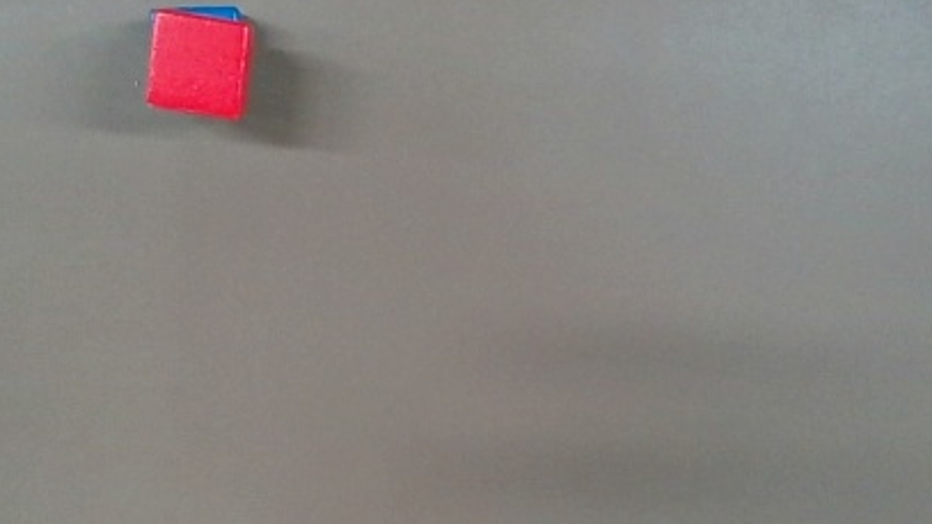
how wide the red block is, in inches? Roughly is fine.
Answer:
2
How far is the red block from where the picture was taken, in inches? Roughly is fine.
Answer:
18
